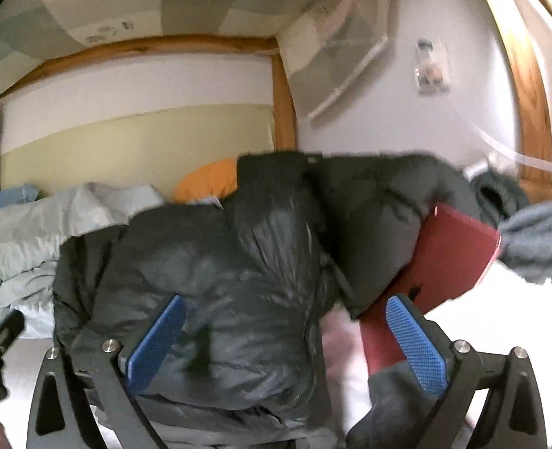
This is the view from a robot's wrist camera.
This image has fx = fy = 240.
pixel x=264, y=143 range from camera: 109.7 cm
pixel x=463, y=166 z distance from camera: 43.6 cm
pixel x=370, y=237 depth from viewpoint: 36.6 cm
